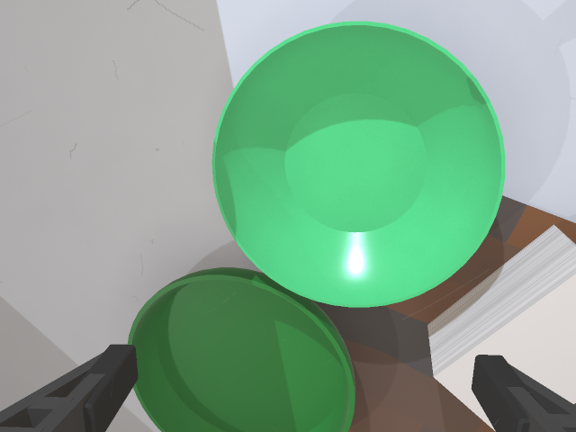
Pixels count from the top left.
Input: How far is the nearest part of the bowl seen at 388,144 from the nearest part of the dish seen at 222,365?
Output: 10 mm
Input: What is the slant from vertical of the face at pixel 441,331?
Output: 0°
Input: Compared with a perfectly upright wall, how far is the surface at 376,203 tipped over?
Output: 90°
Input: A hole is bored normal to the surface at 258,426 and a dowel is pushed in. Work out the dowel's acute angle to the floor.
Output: 90°
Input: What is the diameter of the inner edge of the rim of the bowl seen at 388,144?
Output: 118 mm
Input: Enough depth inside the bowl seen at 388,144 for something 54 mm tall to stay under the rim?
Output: No
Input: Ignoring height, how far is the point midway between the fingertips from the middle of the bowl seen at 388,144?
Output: 24 mm
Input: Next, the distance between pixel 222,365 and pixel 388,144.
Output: 163 mm
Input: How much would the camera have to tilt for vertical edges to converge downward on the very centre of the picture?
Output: 23°
